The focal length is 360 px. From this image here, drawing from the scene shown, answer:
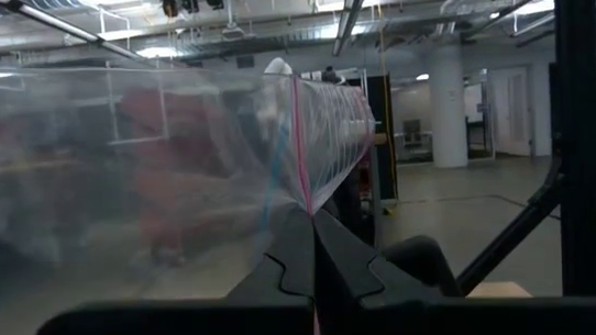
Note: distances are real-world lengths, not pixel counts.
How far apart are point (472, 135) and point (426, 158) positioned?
2.566ft

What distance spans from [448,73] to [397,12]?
1294 mm

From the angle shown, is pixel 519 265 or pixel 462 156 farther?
pixel 462 156

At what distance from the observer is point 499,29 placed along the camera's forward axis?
5.180 m

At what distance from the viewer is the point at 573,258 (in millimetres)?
531

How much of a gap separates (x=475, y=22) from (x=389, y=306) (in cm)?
591.1

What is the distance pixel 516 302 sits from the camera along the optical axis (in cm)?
3.7

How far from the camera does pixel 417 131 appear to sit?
5488 mm

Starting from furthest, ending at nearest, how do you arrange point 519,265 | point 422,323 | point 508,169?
point 508,169 → point 519,265 → point 422,323

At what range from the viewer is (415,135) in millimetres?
5502

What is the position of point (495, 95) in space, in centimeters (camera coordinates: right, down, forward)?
(295.2, -109.0, 542.1)

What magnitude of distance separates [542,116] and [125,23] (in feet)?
19.333

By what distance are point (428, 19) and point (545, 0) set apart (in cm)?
140.1

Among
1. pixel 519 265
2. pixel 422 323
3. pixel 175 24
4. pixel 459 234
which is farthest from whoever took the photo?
pixel 175 24

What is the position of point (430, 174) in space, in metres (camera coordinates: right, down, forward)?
(1.928, 0.095, 5.283)

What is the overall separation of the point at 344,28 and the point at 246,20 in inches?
47.78

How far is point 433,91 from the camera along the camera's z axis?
17.497 feet

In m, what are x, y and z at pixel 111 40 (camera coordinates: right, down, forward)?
(-2.344, -1.602, 4.327)

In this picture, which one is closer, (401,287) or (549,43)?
(401,287)

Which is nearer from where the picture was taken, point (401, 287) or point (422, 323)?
point (422, 323)

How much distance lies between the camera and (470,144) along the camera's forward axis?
554.7 centimetres

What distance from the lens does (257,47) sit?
15.353ft

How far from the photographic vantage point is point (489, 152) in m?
5.526
